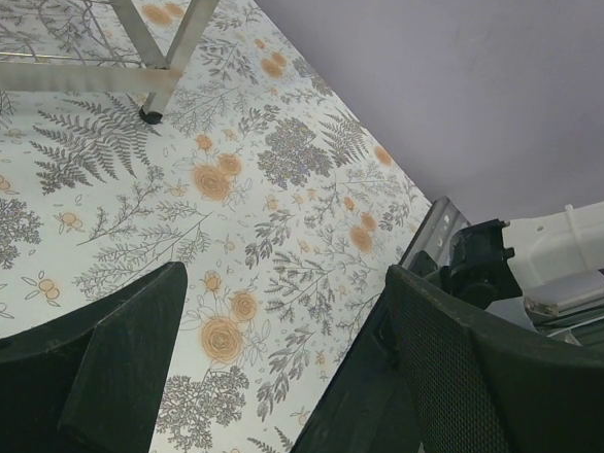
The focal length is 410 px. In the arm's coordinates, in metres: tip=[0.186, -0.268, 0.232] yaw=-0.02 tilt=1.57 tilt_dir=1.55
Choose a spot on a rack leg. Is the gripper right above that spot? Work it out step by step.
Rack leg: pixel (148, 111)
Spot straight below the gripper: (114, 405)
Offset right in the picture: about -0.050 m (measured in the arm's xy plane; from this camera angle, the point appears right of the landing spot)
Offset up in the picture: about 0.277 m
Picture right, in the arm's axes = (cos(yaw), sin(yaw)) = (cos(-0.02), sin(-0.02)) = (1.000, -0.020)
Picture up, in the arm's axes = (-sin(yaw), cos(yaw)) = (0.020, 1.000)
Move = offset right * picture right + offset up * picture up = -0.050 * (1.000, -0.020) + 0.277 * (0.020, 1.000) = (-0.044, 0.278) m
Target = tip + move = (0.186, -0.268) + (-0.044, 0.278) = (0.142, 0.010) m
Length of the move = sqrt((-0.044)^2 + 0.278^2) = 0.281 m
Lined up (within 0.02 m)? 0.281 >= 0.02, so no
